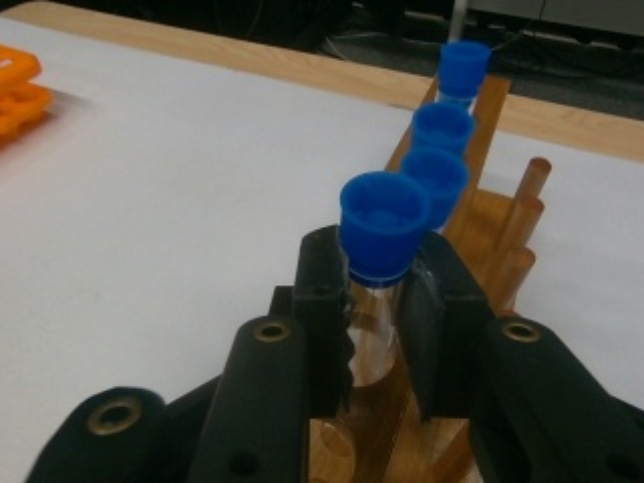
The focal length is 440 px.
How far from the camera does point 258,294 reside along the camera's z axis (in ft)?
0.761

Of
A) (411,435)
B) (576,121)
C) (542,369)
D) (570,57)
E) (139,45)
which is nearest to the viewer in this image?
(542,369)

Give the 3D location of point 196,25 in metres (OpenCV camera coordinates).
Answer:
(-0.433, -0.747, 1.504)

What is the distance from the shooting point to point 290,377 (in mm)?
60

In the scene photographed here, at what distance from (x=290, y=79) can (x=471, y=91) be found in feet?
1.036

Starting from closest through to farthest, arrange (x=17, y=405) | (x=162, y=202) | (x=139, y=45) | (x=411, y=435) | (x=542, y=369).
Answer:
1. (x=542, y=369)
2. (x=411, y=435)
3. (x=17, y=405)
4. (x=162, y=202)
5. (x=139, y=45)

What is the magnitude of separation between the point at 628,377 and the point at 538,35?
6.651ft

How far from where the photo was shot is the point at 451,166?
85 millimetres

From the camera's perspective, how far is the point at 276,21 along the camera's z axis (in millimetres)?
1524

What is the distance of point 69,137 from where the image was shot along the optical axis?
33.5cm

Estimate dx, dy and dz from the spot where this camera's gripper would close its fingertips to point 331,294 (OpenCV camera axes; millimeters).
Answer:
(-9, 3, -38)

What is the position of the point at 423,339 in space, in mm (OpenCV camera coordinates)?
(19, 18, 81)

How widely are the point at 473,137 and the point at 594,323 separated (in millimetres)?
117

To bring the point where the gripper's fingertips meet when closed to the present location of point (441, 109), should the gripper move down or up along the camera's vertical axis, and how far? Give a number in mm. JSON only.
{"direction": "up", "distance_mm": 41}

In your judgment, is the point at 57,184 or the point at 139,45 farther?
the point at 139,45

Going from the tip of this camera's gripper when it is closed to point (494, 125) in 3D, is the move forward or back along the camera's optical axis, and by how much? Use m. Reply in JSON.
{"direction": "forward", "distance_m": 0.072}

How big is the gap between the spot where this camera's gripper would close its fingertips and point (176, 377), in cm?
13.1

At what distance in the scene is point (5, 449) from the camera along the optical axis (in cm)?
18.2

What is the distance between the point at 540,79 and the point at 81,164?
1727mm

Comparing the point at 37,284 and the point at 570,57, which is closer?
the point at 37,284

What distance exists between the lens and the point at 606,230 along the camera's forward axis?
256 mm

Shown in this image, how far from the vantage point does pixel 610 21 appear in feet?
4.374

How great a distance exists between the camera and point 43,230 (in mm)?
269

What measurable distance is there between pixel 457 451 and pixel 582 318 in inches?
4.75

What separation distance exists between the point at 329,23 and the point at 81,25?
60.13 inches

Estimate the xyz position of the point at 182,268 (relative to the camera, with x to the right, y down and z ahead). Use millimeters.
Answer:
(-78, 15, 245)

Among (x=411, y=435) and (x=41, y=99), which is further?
(x=41, y=99)
